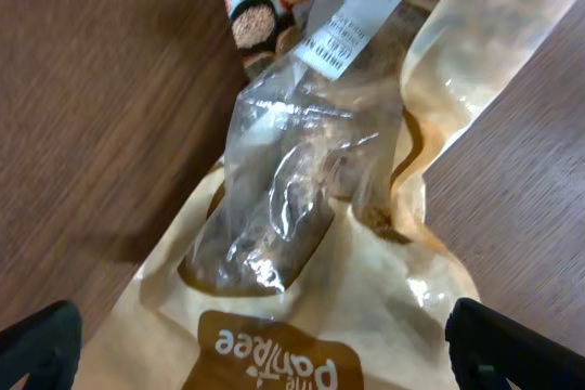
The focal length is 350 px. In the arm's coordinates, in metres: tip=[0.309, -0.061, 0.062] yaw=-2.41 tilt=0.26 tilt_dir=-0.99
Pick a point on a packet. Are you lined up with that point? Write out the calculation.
Packet: pixel (290, 294)
Going straight down, the gripper lands at: (269, 266)
Offset right in the image ≈ 0.008 m
Offset up in the image ≈ -0.009 m
Image right, in the arm's axes = (cos(yaw), sin(yaw)) = (cos(-2.41), sin(-2.41)) = (-0.744, -0.668)
Image up, in the arm's axes = (-sin(yaw), cos(yaw)) = (0.668, -0.744)
Move = offset right × image right + offset up × image up = 0.008 × (-0.744, -0.668) + (-0.009) × (0.668, -0.744) = (-0.012, 0.001) m
New position = tip + move = (0.309, -0.061) + (-0.012, 0.001) = (0.297, -0.060) m
Distance to move = √((-0.012)² + 0.001²) = 0.012 m
Lined up (within 0.02 m)? 0.012 < 0.02, so yes
